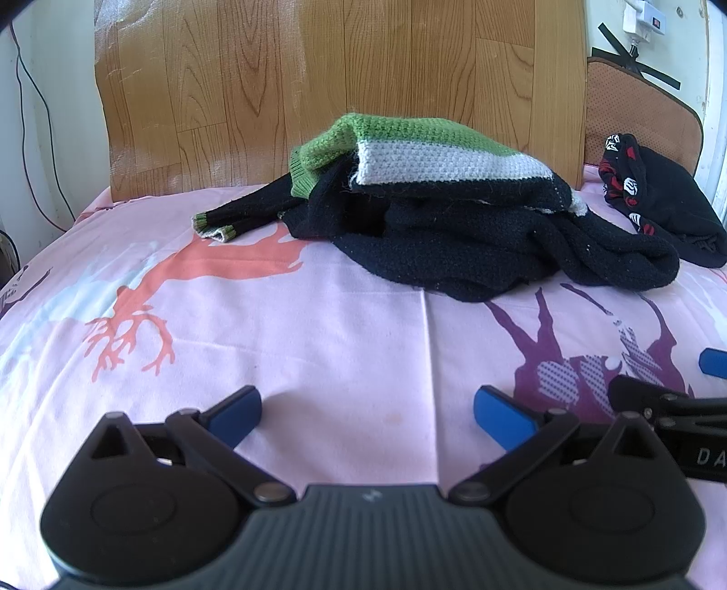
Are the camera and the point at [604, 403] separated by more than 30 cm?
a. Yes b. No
b
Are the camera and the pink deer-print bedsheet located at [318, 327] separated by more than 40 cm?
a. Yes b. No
b
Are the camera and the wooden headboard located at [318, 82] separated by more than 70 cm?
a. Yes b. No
b
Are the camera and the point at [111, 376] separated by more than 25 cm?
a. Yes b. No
b
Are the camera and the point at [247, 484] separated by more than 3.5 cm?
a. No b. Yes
b
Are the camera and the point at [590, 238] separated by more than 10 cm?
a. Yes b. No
a
